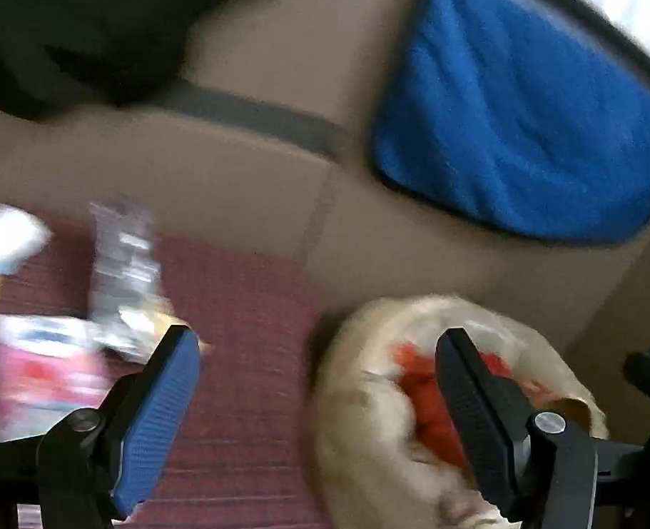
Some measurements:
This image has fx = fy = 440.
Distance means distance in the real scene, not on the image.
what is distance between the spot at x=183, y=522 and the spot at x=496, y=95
321 mm
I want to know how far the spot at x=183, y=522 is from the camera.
174 mm
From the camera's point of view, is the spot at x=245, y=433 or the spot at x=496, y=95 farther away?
the spot at x=496, y=95
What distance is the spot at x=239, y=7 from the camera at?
227 mm
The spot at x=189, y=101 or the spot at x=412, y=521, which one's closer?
the spot at x=412, y=521
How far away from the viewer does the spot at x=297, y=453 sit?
231 mm
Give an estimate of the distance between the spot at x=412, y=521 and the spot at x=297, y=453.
82 mm
